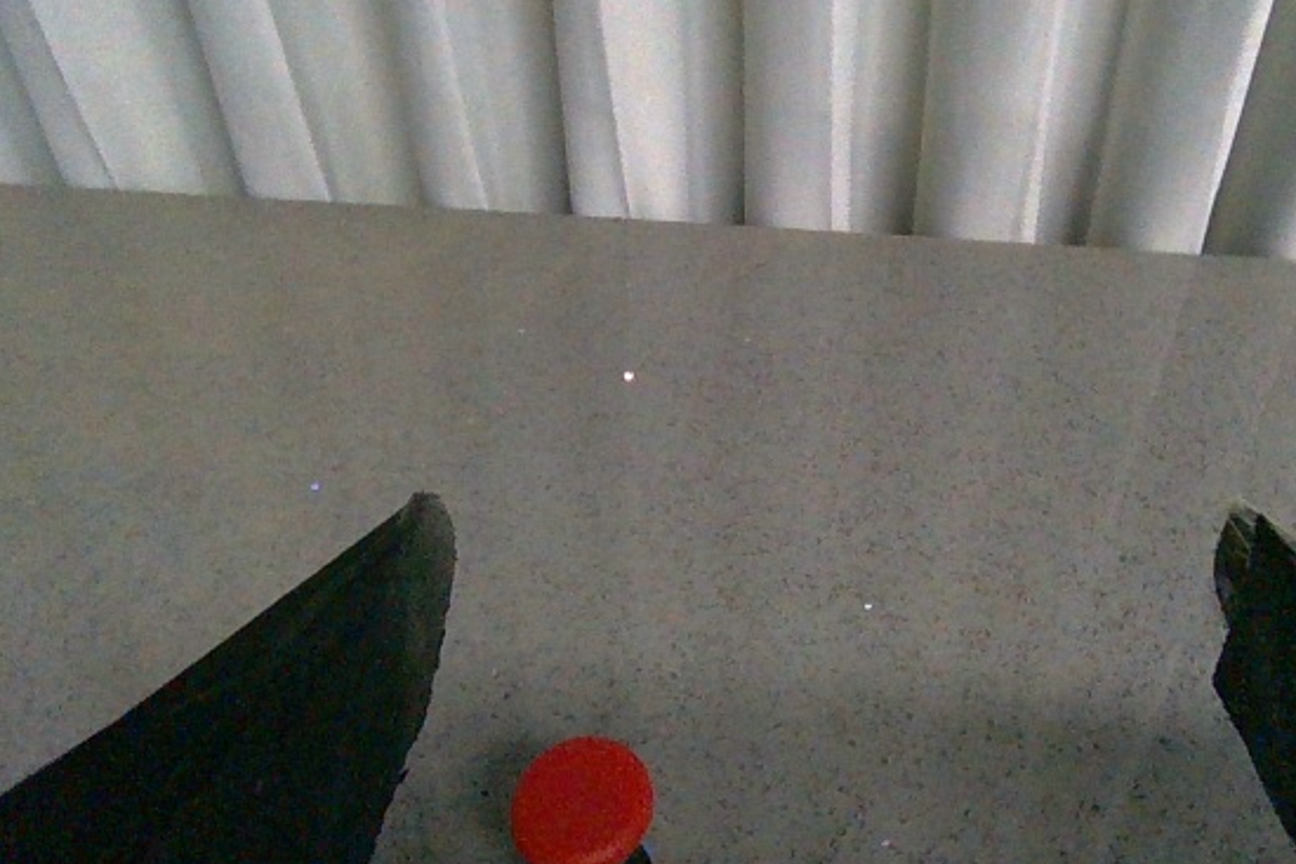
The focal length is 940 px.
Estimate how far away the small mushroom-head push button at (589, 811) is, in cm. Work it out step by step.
Real size ≈ 3.7 cm
Edge pixels: (510, 815), (653, 808)
Size in pixels = √((653 - 510)² + (815 - 808)²) = 143 px
Distance from the camera = focal length · real size / size in pixels = 940 · 3.7 / 143 = 24.3 cm
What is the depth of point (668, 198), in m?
0.732
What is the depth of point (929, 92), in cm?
65.8
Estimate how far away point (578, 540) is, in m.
0.425
